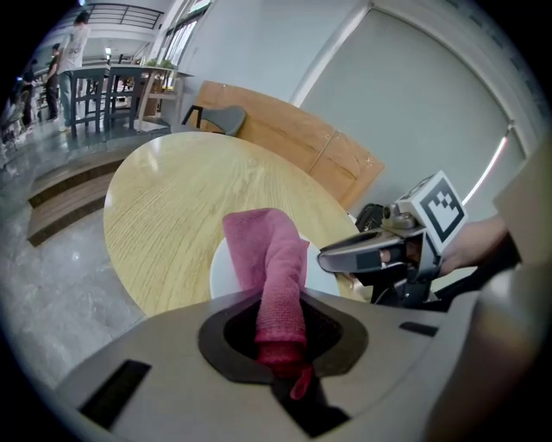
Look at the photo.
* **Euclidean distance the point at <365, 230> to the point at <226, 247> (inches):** 46.1
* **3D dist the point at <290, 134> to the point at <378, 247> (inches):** 41.2
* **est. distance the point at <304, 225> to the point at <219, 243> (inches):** 6.4
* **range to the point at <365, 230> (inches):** 38.6
